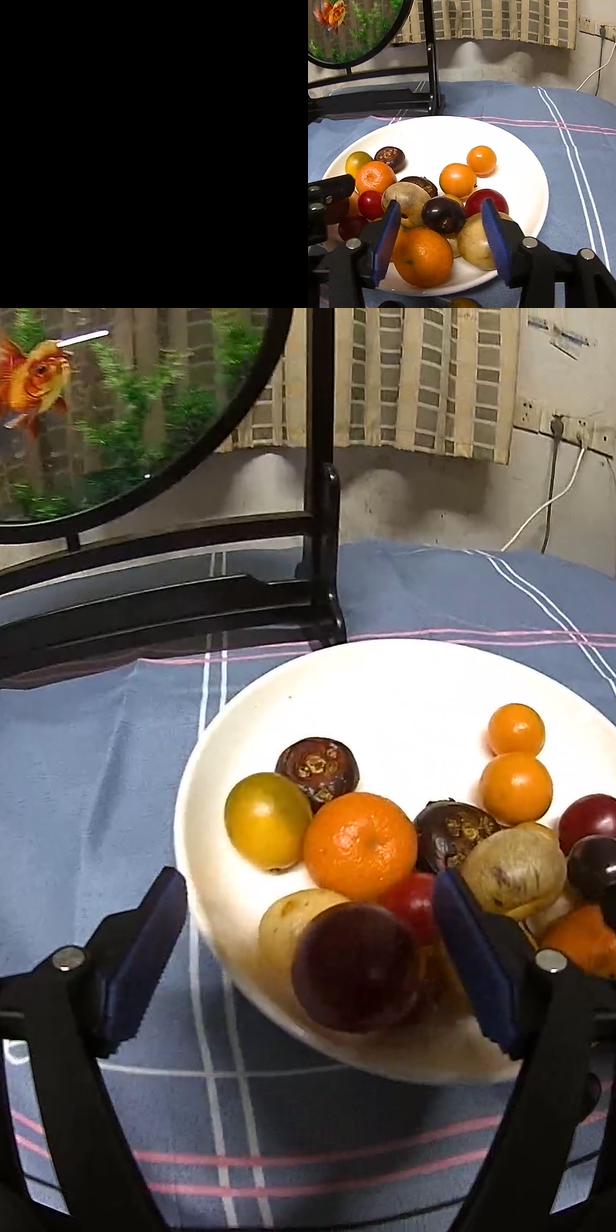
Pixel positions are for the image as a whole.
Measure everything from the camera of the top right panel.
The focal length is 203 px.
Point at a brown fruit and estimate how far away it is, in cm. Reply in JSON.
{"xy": [408, 200], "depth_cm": 15.0}
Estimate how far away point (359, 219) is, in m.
0.166
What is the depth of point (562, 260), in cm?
6.8
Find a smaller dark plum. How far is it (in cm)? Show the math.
Location: (444, 215)
Endpoints: (423, 204), (463, 225)
Apparent size = √((463 − 423)² + (225 − 204)²) = 45 px
Actual size ≈ 3.2 cm
Distance = focal length × actual size ÷ apparent size = 203 × 3.2 ÷ 45 = 14.4 cm
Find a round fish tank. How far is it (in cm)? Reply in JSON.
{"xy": [350, 1], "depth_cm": 25.9}
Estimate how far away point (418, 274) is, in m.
0.114
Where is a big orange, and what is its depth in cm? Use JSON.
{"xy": [423, 257], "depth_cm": 11.8}
